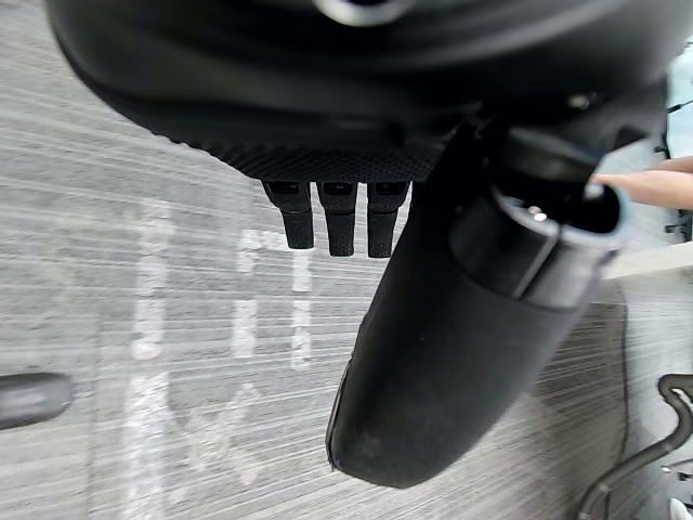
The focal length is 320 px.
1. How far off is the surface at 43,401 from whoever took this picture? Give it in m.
The depth is 0.435m.
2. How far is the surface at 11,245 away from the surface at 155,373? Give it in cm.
approx 27.4cm
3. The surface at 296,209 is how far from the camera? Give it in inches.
The surface at 296,209 sits about 5.5in away.
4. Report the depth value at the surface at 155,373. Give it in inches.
It's about 20.9in away.
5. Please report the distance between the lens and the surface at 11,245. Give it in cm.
Roughly 45.9cm.
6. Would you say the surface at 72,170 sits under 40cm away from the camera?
No.
